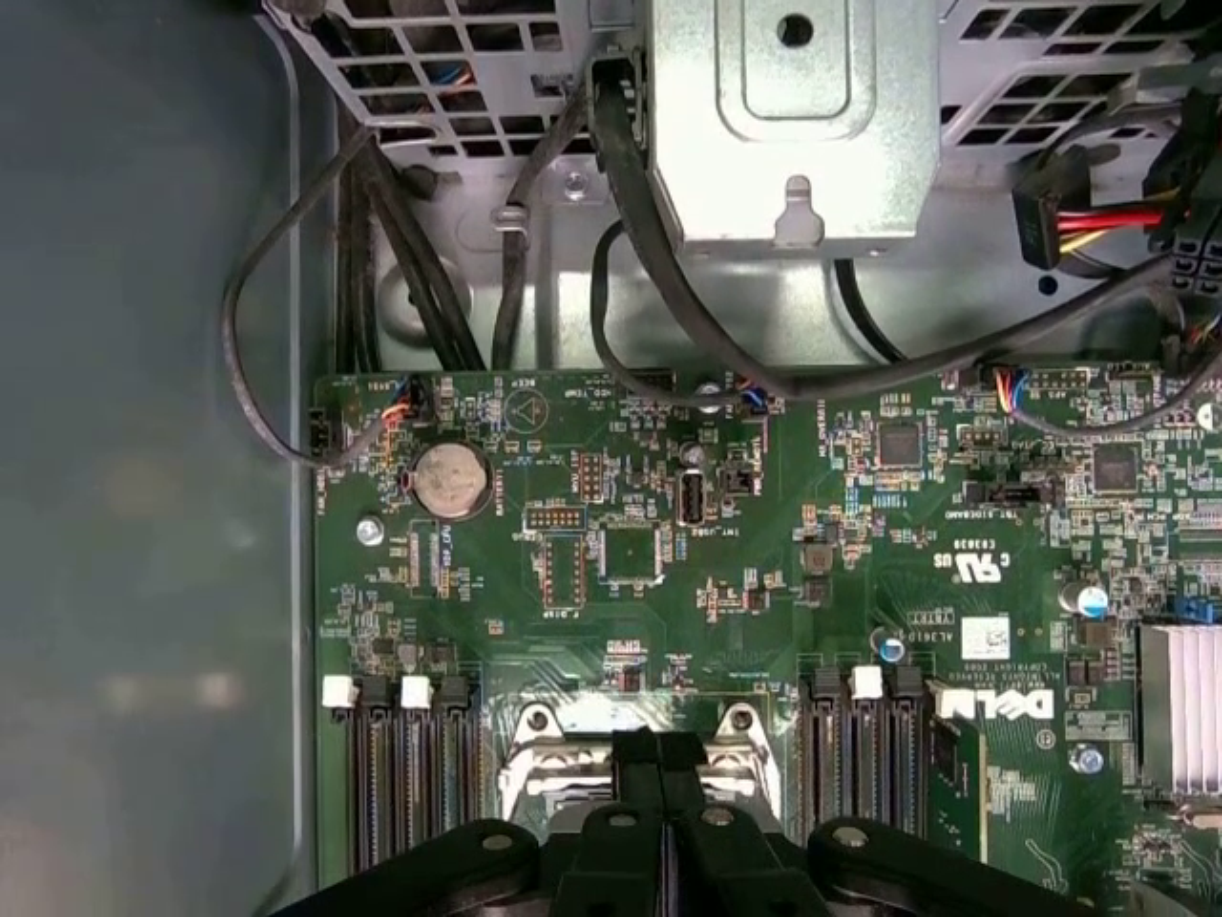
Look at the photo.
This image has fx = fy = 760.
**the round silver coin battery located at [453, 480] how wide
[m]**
0.022 m

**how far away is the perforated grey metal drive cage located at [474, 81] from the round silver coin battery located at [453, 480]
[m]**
0.099 m

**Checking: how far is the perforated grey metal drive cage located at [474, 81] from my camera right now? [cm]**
17.6 cm

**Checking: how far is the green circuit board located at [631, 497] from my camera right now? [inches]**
8.2 in

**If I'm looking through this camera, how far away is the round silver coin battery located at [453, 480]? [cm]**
20.4 cm

